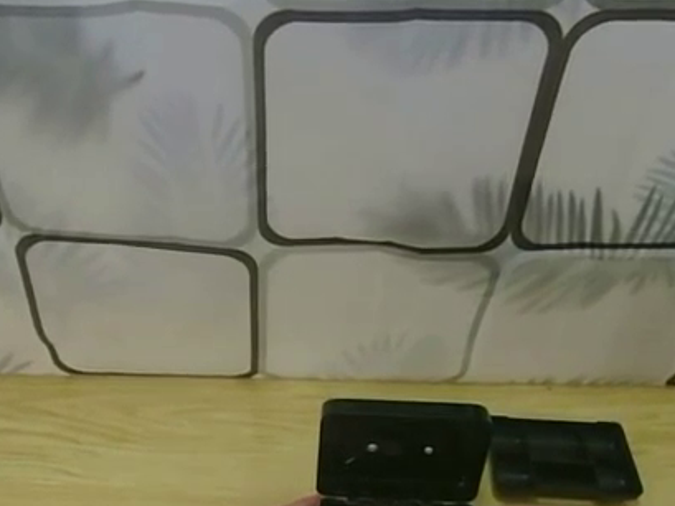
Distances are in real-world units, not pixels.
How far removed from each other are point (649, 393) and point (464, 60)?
1.344 ft

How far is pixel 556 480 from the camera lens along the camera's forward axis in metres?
0.64

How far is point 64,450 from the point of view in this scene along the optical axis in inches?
25.55

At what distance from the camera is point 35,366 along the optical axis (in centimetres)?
71.5

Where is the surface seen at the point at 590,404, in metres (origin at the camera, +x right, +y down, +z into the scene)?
(0.229, 0.153, 0.715)

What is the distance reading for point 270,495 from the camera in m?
0.64

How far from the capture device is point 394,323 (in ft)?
2.26

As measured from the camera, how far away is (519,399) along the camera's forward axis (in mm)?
716

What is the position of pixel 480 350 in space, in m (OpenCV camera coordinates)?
(0.130, 0.099, 0.722)

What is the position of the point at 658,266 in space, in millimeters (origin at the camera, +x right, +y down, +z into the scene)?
(259, 15, 663)

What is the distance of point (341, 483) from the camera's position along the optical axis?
0.59 m

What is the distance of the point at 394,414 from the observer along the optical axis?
586mm

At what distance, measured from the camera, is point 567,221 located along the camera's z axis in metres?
0.62
